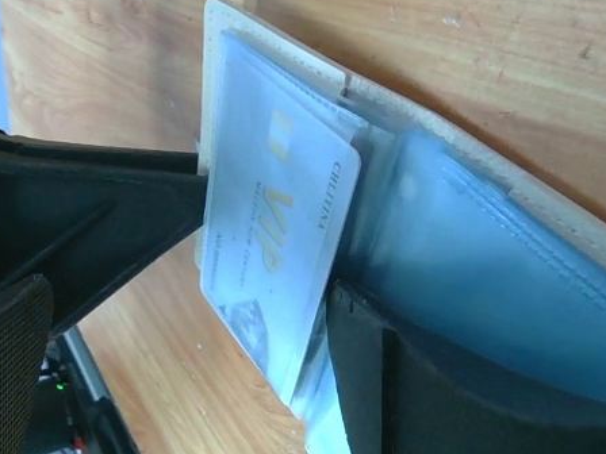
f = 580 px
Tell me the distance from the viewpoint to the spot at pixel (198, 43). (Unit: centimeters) Its depth is about 20.2 cm.
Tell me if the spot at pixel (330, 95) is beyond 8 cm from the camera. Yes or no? Yes
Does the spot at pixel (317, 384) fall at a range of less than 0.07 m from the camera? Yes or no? No
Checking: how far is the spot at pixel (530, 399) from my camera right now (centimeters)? Its depth is about 7.8 cm.
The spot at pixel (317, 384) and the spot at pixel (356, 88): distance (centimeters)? roughly 7.9 cm
